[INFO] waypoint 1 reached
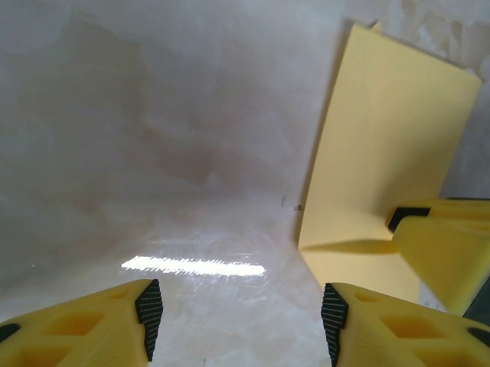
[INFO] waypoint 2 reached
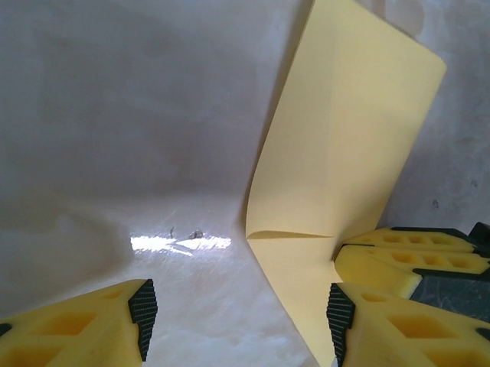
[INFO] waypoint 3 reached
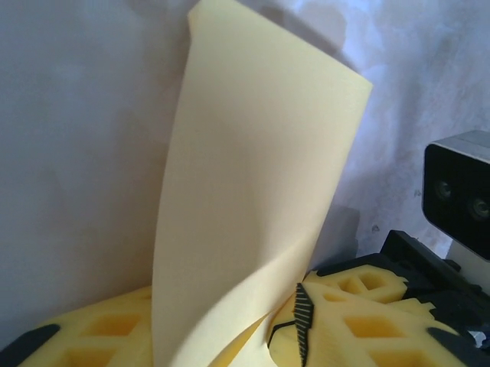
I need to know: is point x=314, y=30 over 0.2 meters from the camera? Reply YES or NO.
NO

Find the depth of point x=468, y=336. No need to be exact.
around 0.11 meters

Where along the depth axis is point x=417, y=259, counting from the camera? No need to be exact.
around 0.15 meters

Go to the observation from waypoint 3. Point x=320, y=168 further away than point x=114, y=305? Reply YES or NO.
YES

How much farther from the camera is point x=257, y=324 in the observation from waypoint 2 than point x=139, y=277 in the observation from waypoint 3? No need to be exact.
0.06 meters

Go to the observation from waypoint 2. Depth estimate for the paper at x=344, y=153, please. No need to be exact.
around 0.14 meters

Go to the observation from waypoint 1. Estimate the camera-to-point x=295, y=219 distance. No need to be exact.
around 0.14 meters

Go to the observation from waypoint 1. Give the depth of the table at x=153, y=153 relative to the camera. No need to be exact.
around 0.10 meters

